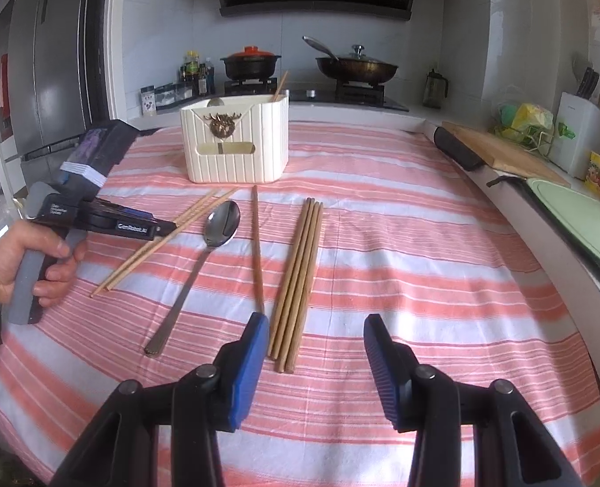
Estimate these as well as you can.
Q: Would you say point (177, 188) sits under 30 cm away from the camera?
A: no
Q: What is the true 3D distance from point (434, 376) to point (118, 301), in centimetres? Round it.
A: 26 cm
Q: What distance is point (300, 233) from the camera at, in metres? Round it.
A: The depth is 0.30 m.
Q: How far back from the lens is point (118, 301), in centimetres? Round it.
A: That's 21 cm.
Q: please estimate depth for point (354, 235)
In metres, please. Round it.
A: 0.30 m or so.
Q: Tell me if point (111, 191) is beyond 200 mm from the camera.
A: yes
